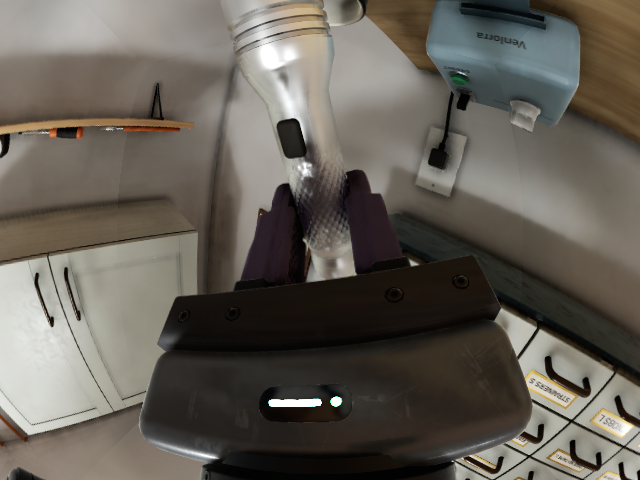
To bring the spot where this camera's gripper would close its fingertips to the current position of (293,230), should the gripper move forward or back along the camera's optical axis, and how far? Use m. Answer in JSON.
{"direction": "back", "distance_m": 0.027}

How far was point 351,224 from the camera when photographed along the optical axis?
104 mm

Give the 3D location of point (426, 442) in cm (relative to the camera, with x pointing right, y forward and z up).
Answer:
(1.9, 3.3, -3.6)

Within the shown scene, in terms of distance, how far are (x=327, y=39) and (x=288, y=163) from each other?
59mm

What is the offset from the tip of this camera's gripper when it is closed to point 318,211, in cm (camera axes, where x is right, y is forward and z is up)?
(-0.3, -2.4, -1.1)

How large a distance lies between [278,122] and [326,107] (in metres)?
0.02

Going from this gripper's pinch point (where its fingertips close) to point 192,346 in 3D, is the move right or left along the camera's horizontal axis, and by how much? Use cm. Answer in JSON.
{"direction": "left", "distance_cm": 3.7}

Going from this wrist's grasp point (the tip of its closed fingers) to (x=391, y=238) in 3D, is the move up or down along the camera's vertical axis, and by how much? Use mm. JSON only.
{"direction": "down", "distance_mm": 25}

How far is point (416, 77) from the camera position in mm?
412

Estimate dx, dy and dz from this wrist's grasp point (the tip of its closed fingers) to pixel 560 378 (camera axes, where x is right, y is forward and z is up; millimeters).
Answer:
(243, 3, -167)

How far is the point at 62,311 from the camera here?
400 millimetres

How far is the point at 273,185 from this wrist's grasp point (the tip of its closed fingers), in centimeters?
60.0

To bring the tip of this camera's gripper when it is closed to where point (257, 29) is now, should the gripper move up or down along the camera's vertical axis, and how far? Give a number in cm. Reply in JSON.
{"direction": "up", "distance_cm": 5.4}

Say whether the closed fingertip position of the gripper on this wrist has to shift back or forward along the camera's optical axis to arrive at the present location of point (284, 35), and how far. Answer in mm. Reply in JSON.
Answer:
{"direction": "back", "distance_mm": 76}

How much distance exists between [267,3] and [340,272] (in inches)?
5.50

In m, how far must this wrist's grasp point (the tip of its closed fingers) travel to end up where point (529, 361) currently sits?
0.29

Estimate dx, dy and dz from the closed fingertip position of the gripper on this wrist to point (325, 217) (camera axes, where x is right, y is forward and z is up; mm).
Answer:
(0, -22, -14)

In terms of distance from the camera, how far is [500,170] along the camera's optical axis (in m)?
0.35

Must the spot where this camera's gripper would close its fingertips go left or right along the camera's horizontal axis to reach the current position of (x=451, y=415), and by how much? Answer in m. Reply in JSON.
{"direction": "right", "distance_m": 0.022}

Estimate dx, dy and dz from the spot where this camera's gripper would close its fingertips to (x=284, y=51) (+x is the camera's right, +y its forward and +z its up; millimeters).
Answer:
(-16, -73, 45)
